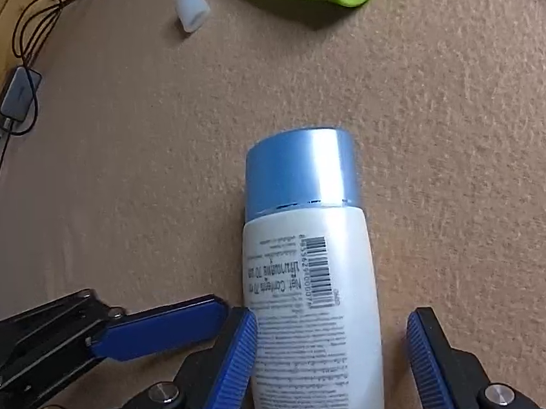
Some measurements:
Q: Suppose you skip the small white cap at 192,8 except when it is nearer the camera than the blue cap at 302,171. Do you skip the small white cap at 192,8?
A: yes
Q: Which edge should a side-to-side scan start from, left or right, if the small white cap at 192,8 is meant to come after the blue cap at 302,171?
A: right
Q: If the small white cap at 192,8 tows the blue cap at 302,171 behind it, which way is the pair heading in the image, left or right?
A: left
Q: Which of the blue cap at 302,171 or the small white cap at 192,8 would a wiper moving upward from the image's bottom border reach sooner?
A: the blue cap
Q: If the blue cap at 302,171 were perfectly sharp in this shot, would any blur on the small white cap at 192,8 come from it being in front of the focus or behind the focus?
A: behind the focus
